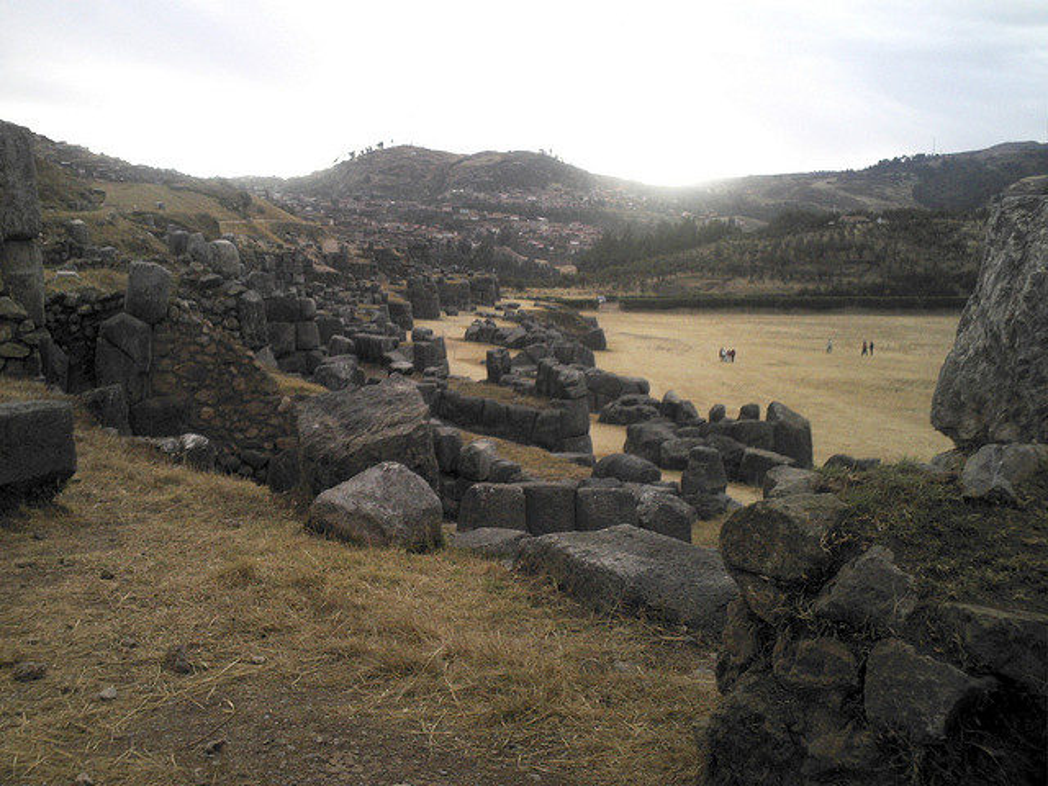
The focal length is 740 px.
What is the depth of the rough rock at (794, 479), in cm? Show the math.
Opposite edges: (762, 486), (819, 480)
Real size ~ 29.6 cm
Size in the image = sqrt((819 - 762)**2 + (486 - 480)**2) = 57 px
Depth = focal length * real size / size in the image = 740 * 29.6 / 57 = 384.3 cm
